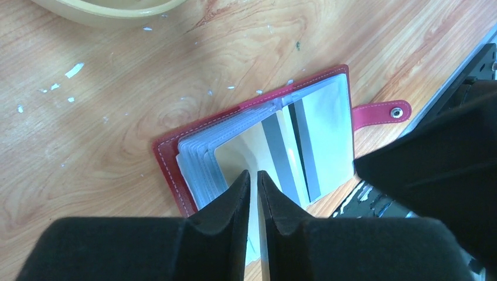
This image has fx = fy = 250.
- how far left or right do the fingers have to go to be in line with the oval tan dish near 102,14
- 4.6 centimetres left
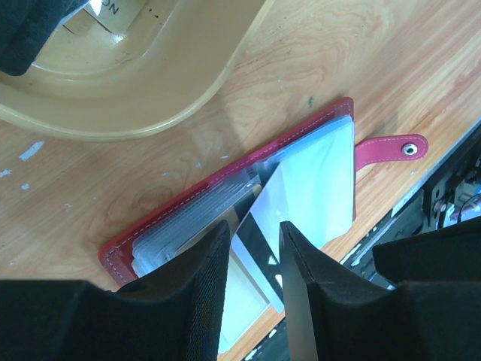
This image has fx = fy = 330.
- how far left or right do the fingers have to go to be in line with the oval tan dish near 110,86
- 4.9 centimetres left
